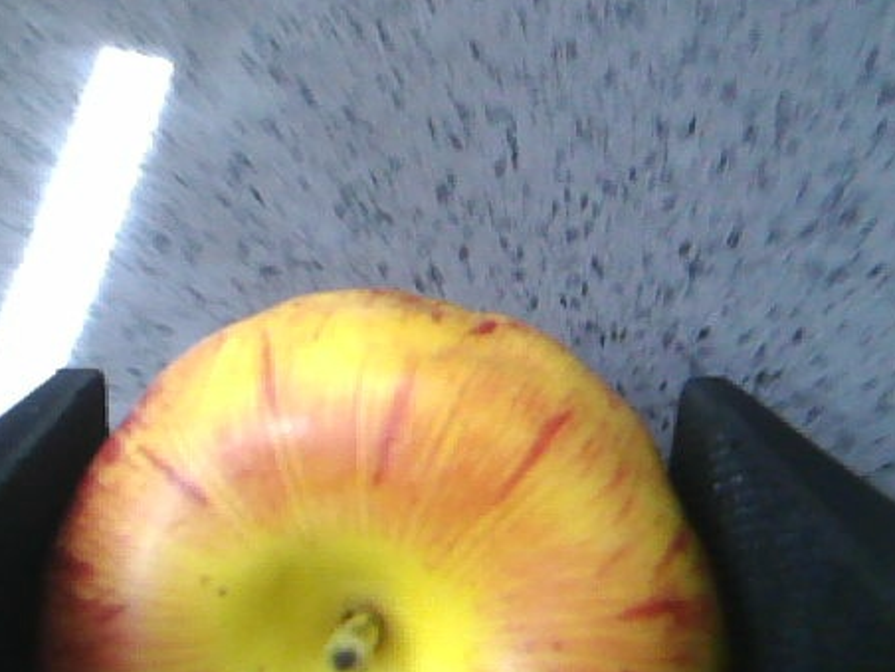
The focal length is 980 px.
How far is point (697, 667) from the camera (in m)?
0.085
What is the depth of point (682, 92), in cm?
17.4
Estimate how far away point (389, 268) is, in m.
0.172
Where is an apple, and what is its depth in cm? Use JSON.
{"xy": [381, 498], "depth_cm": 8.6}
